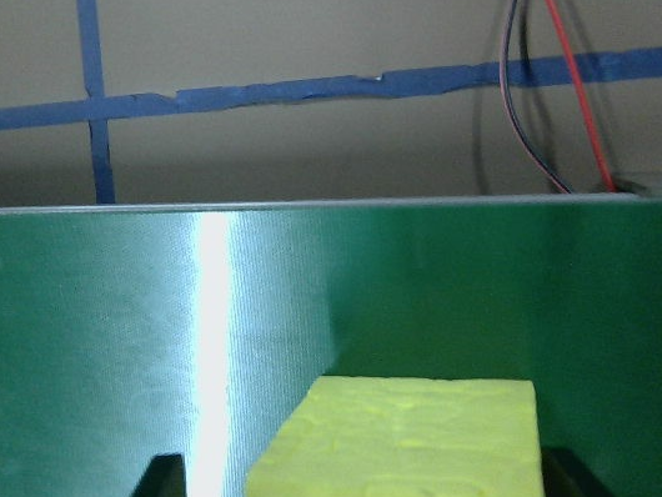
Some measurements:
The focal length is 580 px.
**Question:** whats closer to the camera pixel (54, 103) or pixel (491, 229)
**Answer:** Pixel (491, 229)

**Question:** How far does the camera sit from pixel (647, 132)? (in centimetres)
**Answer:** 20.3 centimeters

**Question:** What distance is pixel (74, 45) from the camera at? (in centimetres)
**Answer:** 25.8 centimeters

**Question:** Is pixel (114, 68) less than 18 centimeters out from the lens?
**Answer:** No

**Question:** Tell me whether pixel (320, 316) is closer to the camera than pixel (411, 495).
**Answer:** No

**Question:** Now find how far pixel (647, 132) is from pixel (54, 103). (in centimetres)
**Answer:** 24.8 centimeters

